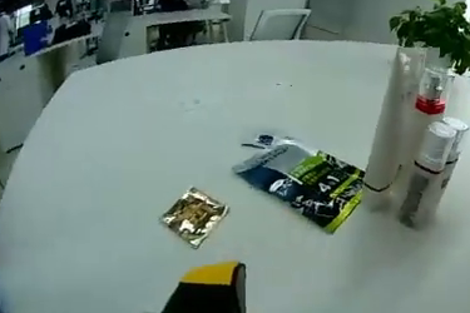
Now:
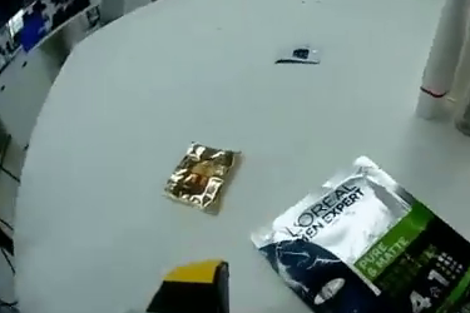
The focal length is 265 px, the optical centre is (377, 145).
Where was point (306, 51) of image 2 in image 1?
[270, 138]
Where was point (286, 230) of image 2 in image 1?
hidden
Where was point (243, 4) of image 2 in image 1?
[224, 78]
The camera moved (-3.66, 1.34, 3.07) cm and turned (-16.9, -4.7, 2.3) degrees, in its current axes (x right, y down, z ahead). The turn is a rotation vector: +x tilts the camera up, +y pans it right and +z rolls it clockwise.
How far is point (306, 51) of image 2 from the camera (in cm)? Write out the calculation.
Same point in image 1: (270, 138)
Lens distortion: too large to triangulate
Depth by eye ~ 35.5 cm
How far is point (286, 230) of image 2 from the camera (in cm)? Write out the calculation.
Same point in image 1: hidden, so can't triangulate
Depth by eye ~ 18.0 cm
